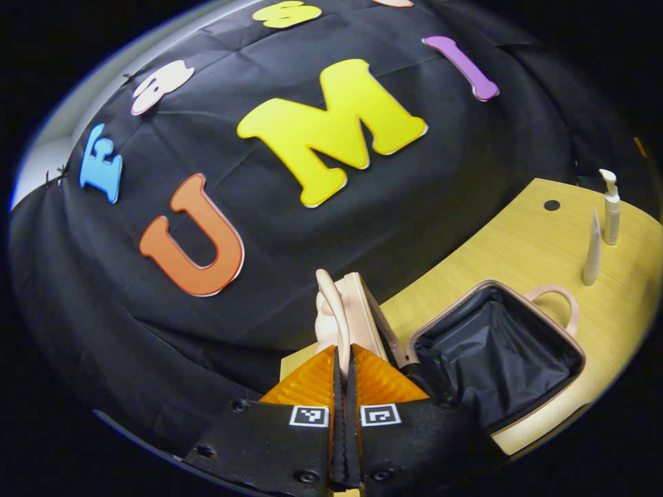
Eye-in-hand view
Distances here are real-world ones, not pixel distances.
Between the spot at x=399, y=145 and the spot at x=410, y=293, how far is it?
The distance is about 409mm.
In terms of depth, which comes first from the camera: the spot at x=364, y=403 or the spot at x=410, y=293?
The spot at x=364, y=403, by the look of it.
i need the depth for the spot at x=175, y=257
Approximately 459mm.
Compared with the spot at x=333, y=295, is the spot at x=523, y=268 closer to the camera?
no
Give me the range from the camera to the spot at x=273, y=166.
Depth: 404mm.
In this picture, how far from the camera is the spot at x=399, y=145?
385mm, roughly.
